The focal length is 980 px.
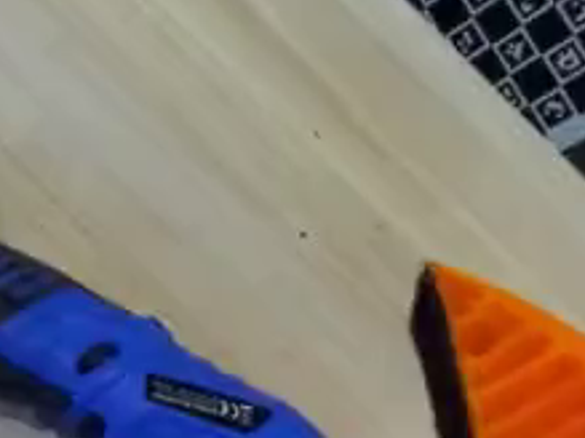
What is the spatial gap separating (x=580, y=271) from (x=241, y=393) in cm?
26.7

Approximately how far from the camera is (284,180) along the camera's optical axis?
466mm

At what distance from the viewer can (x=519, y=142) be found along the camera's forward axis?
571 millimetres

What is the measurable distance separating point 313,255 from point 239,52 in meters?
0.11

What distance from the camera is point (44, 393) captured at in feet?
1.08

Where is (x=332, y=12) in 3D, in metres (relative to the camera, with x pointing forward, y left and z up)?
(0.529, -0.020, 0.110)

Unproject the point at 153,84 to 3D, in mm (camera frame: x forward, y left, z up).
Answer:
(445, 64, 62)

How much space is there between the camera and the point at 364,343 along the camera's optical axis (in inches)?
17.91

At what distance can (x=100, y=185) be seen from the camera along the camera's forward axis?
408 millimetres

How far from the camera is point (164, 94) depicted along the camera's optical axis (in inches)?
17.58

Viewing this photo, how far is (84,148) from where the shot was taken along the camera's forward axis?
0.41 m

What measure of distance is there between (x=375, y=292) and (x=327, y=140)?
7.9 centimetres

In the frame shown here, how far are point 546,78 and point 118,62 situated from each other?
3.803ft

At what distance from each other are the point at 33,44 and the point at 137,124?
0.06 m

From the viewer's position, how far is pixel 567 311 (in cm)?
54.0

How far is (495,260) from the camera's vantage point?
0.52m

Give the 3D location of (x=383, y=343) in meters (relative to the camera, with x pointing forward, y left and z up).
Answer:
(0.461, -0.041, -0.058)

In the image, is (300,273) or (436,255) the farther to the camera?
(436,255)

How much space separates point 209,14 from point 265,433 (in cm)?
22.1

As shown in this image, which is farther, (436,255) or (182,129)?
(436,255)
